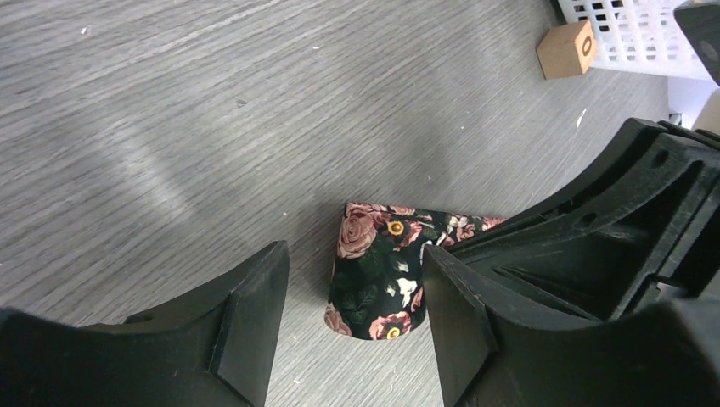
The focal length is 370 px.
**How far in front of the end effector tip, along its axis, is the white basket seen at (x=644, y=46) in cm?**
18.5

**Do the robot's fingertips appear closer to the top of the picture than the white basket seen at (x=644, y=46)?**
no

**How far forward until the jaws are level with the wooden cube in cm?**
18.3

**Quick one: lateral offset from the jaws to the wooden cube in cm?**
15.9 right

